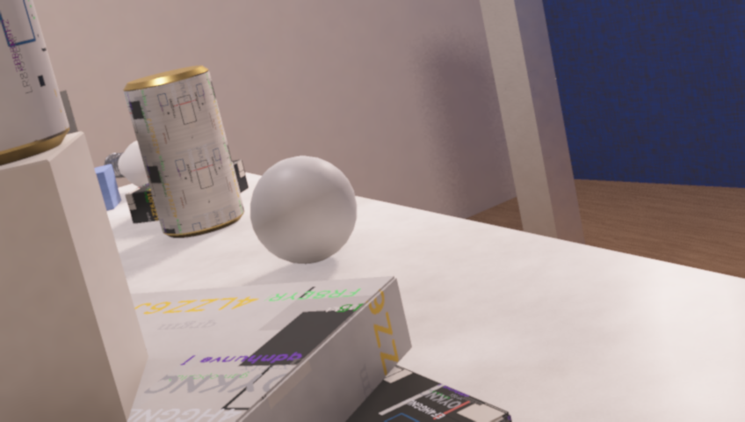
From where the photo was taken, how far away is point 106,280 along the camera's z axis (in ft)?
1.20

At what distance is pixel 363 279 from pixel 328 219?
0.580 ft

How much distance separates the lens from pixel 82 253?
0.34m

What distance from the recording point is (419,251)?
62.6cm

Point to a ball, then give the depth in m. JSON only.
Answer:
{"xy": [303, 209], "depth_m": 0.616}

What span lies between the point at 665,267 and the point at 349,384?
0.19 metres

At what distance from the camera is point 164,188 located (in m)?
0.79

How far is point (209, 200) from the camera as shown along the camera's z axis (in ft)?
2.59

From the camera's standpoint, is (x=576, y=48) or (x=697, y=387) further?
(x=576, y=48)

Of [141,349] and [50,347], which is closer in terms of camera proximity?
[50,347]

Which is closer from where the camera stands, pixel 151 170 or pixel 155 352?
pixel 155 352

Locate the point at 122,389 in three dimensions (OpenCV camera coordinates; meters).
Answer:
(-0.084, 0.060, 0.353)

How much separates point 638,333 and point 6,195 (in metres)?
0.26

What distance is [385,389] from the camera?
41.3cm

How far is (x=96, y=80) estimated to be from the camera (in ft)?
10.89

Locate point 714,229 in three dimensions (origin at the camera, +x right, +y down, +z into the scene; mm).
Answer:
(1135, 60, 3470)

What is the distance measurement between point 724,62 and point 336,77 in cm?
139.5

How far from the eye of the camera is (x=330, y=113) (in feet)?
12.65
